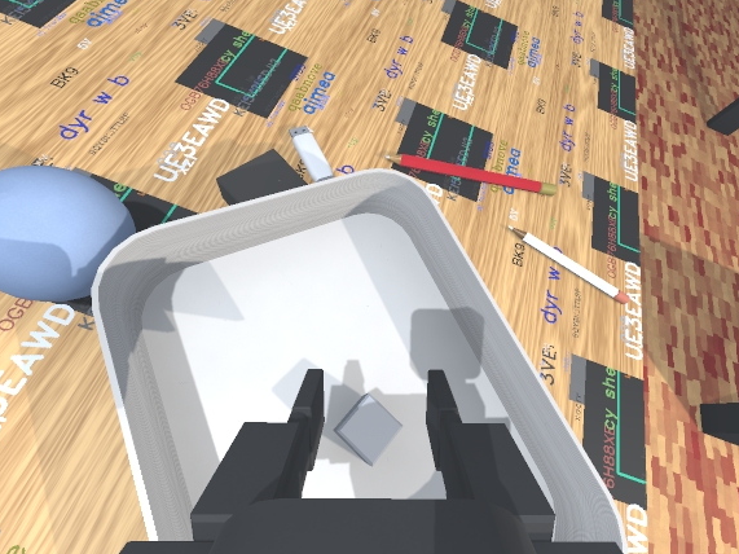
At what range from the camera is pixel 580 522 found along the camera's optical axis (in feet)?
0.593

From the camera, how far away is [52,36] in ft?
0.880

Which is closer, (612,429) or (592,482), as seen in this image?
(592,482)

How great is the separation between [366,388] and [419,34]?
34.5 centimetres

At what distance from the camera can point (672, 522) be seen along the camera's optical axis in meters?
0.835

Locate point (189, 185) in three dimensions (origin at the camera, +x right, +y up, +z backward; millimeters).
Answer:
(-122, 62, -241)

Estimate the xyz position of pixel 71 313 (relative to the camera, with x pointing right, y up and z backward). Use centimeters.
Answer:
(-16.4, -2.0, -20.0)

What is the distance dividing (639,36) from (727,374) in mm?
1657

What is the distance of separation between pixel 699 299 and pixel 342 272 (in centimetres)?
141.7

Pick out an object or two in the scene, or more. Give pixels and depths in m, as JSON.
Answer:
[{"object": "plug", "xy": [311, 154], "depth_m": 0.258}, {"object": "block", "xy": [368, 429], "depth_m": 0.177}, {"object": "pencil", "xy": [572, 265], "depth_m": 0.264}, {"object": "ball", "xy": [43, 231], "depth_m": 0.154}, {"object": "tray", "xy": [339, 308], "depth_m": 0.224}]

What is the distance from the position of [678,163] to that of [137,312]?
6.127ft

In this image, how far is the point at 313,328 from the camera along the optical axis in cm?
21.6

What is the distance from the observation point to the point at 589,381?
0.238 m

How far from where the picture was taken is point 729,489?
2.922ft

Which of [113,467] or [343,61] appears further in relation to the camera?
[343,61]

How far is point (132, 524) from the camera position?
0.170 metres

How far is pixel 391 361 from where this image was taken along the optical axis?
216 millimetres

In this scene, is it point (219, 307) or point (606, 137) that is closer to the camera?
point (219, 307)
